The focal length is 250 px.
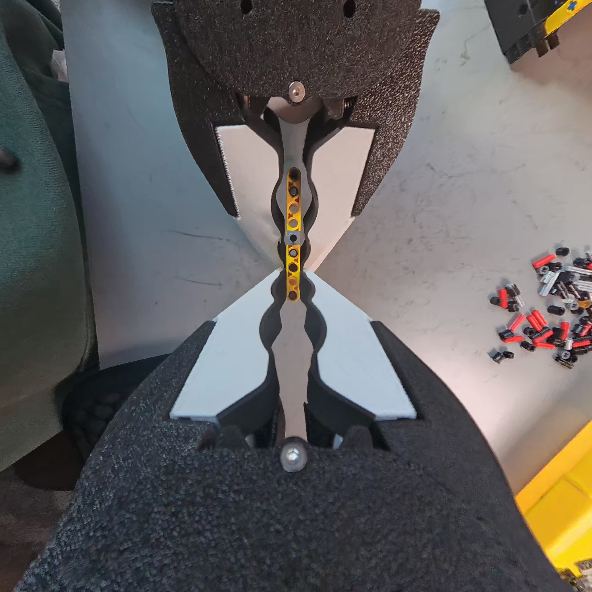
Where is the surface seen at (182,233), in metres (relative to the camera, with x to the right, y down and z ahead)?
(-0.090, -0.050, 0.196)

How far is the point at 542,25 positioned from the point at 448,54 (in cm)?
4.9

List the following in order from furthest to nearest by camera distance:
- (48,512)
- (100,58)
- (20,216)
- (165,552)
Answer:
(48,512) → (100,58) → (20,216) → (165,552)

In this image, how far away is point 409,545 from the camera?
41mm

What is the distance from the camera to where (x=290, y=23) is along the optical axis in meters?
0.075

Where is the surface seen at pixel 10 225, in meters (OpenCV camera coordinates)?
(-0.155, -0.038, 0.134)

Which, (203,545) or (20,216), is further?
(20,216)

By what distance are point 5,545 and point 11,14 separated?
206.7 centimetres

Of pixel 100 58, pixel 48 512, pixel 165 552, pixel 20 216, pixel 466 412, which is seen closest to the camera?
pixel 165 552

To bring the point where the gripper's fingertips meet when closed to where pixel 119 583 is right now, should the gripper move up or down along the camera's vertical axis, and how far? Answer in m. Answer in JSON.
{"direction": "down", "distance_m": 0.057}

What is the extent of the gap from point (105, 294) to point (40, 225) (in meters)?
0.073

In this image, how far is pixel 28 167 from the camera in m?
0.142

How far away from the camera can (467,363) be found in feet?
0.742

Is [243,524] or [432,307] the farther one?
[432,307]

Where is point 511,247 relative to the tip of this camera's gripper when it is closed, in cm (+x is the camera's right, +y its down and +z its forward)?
(17.7, -2.6, 5.2)

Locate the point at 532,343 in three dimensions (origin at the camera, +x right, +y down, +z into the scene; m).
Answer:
(0.211, 0.043, 0.221)

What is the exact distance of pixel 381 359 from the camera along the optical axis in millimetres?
79

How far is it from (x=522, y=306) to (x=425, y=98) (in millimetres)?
183

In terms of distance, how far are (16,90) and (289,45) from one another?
17.4 cm

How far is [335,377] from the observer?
73 mm

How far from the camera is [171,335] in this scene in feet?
0.703

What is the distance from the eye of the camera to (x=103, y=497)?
0.049 m

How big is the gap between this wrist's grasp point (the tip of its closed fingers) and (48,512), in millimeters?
1813

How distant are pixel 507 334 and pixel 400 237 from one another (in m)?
0.127

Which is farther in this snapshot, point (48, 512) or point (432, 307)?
point (48, 512)

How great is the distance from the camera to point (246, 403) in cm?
6.6

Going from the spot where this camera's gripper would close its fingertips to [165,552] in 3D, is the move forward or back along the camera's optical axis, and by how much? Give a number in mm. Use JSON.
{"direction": "back", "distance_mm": 113}
